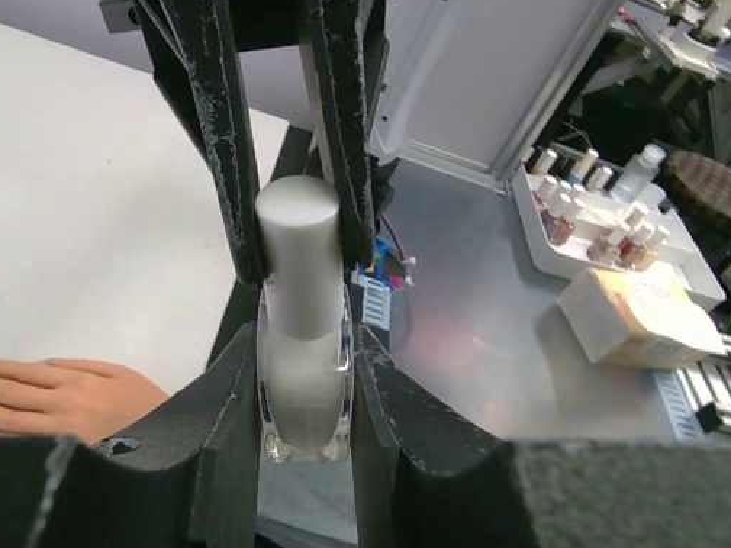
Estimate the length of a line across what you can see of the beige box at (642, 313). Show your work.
Real size ~ 9.8 cm
Edge pixels: (639, 365), (645, 279)
Apparent size = sqrt((645 - 639)**2 + (365 - 279)**2) = 86 px
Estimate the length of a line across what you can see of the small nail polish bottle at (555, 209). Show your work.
Real size ~ 5.2 cm
Edge pixels: (544, 229), (564, 195)
Apparent size = sqrt((564 - 544)**2 + (229 - 195)**2) = 39 px
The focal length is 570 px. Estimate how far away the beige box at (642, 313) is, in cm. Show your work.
Distance = focal length * real size / apparent size = 570 * 9.8 / 86 = 65.0 cm
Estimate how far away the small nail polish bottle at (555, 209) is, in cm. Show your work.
Distance = focal length * real size / apparent size = 570 * 5.2 / 39 = 76.0 cm
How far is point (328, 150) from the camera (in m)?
0.106
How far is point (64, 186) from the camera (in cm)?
60.5
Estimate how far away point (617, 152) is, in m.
2.667
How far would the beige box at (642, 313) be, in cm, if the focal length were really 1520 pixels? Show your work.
Distance = focal length * real size / apparent size = 1520 * 9.8 / 86 = 173.2 cm
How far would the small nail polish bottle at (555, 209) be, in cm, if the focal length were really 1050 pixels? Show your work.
Distance = focal length * real size / apparent size = 1050 * 5.2 / 39 = 140.0 cm
